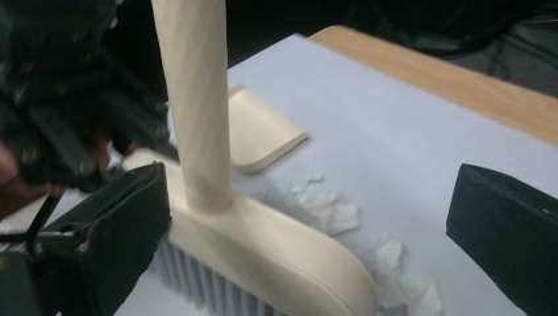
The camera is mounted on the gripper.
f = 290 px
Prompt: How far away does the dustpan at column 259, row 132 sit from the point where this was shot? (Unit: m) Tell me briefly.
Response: It's 0.390 meters away.

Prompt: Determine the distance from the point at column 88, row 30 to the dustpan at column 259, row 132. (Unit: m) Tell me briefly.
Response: About 0.249 meters, straight-line.

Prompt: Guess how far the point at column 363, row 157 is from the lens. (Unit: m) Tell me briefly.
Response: The camera is 0.323 meters from the point at column 363, row 157.

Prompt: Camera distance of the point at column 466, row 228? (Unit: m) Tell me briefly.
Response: Around 0.082 meters.

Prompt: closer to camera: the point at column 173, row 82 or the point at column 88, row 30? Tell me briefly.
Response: The point at column 173, row 82 is in front.

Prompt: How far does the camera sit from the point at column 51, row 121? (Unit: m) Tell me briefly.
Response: Estimated at 0.143 meters.

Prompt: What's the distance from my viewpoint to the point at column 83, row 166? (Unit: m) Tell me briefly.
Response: Depth: 0.134 meters.

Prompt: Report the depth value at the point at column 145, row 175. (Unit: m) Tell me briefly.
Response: That's 0.075 meters.

